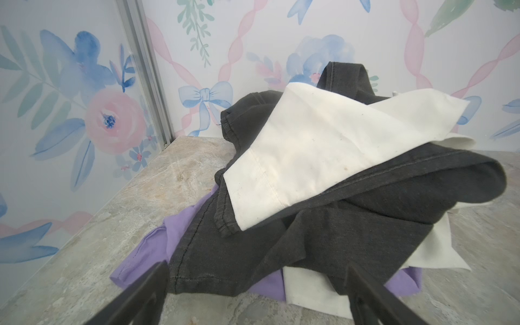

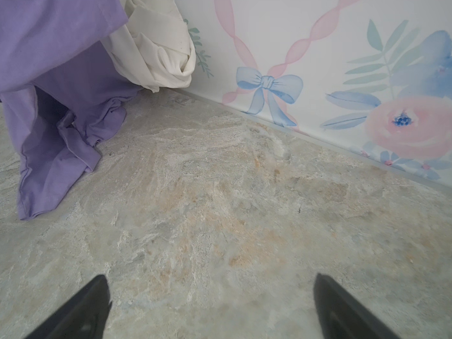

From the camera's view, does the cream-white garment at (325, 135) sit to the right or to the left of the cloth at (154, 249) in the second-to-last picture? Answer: right
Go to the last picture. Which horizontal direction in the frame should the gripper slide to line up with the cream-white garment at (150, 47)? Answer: left
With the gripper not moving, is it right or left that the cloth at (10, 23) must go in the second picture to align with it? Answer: right
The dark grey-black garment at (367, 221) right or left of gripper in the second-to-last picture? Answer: right
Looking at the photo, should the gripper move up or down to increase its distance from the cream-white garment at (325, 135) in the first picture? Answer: down
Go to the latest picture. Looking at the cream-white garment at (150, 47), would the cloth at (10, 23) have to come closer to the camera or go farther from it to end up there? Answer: farther
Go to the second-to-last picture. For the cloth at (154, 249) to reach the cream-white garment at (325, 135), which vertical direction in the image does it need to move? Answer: up
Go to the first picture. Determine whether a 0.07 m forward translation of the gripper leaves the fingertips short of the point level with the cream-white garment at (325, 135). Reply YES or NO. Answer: YES
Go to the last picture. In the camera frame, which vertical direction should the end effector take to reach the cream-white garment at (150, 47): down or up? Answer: up
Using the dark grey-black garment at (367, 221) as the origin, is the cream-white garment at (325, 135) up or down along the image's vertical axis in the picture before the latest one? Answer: up
